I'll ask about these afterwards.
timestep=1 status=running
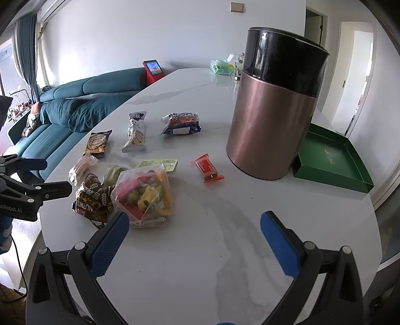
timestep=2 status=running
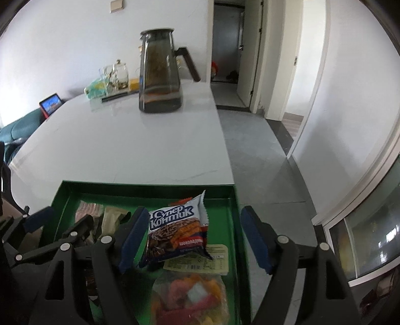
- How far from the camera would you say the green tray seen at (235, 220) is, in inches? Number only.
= 7.7
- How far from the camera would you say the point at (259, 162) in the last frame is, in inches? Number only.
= 56.6
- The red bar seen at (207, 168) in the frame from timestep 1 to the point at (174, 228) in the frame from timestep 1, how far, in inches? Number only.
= 4.4
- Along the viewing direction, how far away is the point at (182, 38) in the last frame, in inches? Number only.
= 23.7
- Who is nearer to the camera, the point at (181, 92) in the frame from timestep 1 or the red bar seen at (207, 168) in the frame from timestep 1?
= red bar seen at (207, 168) in the frame from timestep 1
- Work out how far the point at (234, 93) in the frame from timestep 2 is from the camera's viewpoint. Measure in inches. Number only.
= 108.3
